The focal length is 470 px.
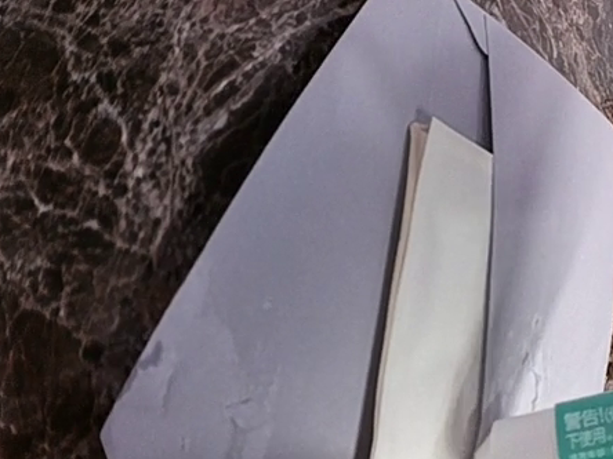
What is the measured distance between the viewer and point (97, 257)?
0.229ft

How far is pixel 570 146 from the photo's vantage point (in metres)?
0.143

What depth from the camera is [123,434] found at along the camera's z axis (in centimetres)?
6.8

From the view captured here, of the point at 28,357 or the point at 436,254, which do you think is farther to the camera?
the point at 436,254

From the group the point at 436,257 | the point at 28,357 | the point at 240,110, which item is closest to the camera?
the point at 28,357

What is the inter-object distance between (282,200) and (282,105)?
1.8 cm

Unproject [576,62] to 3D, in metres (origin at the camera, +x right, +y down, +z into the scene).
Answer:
(0.101, -0.066, 0.152)

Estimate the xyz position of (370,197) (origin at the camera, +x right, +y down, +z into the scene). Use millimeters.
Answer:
(13, -6, 96)

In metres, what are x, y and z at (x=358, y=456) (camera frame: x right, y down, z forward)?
(0.010, 0.047, 0.090)

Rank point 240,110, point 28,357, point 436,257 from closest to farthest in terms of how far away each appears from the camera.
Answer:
point 28,357, point 240,110, point 436,257

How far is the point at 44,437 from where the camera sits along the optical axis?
6.3 cm

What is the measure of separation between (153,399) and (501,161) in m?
0.103

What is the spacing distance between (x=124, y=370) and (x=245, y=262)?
2.7 centimetres

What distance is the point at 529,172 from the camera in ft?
0.418

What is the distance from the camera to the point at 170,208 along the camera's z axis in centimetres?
7.6

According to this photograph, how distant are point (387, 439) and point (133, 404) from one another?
54 mm

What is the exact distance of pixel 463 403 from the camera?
0.107 meters

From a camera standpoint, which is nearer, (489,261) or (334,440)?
(334,440)

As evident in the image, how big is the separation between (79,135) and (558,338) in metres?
0.141

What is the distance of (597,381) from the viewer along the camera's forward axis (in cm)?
14.9

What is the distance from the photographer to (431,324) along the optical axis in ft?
0.334

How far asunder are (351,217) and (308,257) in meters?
0.013

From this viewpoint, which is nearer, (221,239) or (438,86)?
(221,239)
